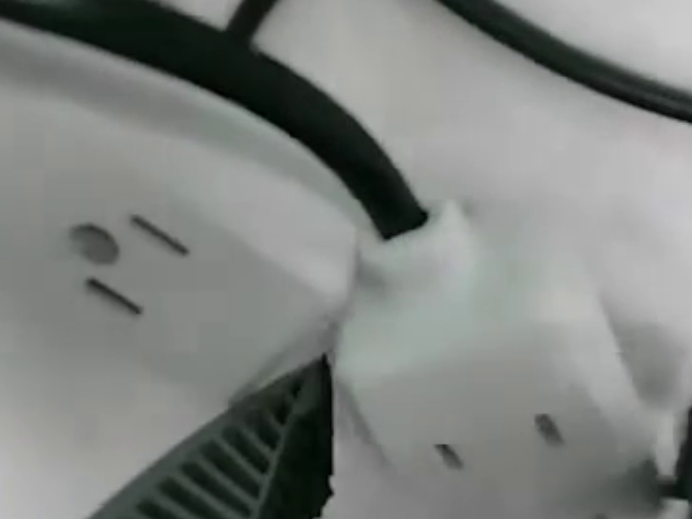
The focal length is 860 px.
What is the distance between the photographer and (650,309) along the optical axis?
0.404ft

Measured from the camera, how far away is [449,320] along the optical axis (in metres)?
0.110

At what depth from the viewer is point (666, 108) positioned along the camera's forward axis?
10.7 cm

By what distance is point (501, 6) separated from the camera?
103 millimetres

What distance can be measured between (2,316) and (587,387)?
3.29 inches

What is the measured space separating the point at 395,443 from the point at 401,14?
0.056 meters

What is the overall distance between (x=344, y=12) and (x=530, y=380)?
0.169ft

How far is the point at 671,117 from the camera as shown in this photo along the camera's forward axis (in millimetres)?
109

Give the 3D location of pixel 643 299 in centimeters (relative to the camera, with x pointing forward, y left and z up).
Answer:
(12.3, -4.3, -0.6)

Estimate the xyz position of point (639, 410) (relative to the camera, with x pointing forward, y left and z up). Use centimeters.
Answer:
(11.6, -4.0, -2.0)

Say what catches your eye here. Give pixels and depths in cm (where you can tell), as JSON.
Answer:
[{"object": "larger socket", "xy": [94, 249]}, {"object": "small white socket block", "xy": [499, 431], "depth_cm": 11.5}]

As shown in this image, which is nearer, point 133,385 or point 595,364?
point 595,364

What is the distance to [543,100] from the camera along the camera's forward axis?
10.9 cm

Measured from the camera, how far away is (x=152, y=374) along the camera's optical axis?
0.131 m

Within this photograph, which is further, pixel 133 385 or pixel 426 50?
pixel 133 385

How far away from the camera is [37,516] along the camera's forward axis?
0.148 m
